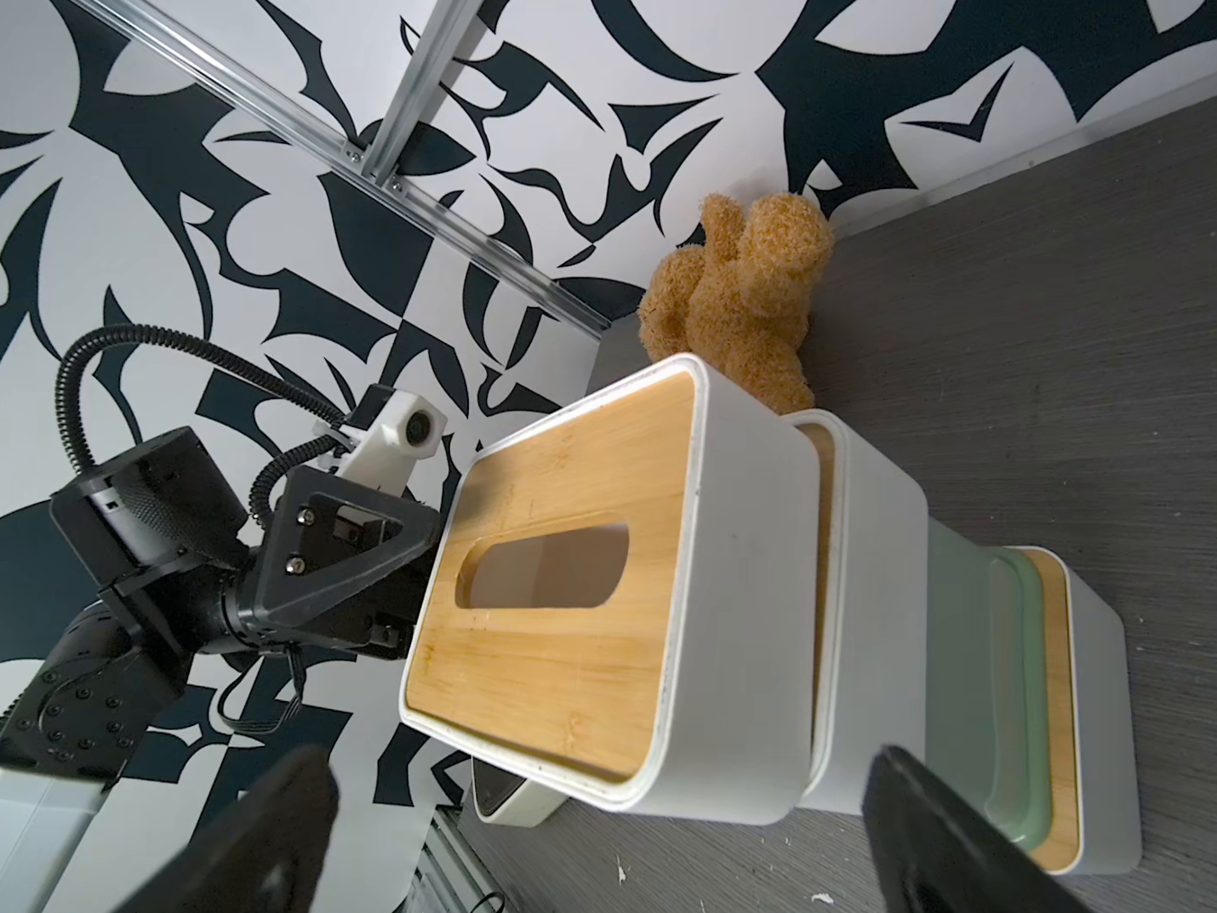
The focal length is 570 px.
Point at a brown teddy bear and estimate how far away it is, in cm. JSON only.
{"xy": [724, 308], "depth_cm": 56.5}
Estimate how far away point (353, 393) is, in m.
0.782
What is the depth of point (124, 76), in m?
0.650
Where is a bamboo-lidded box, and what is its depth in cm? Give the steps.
Position in the image: (611, 652)
Endpoints: (597, 806), (637, 372)
Apparent span = sqrt((637 - 597)**2 + (806 - 372)**2) = 436 px
True span ~ 12.0 cm
Distance from the camera = focal length * true span / apparent span = 570 * 12.0 / 436 = 15.7 cm
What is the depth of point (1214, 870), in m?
0.262
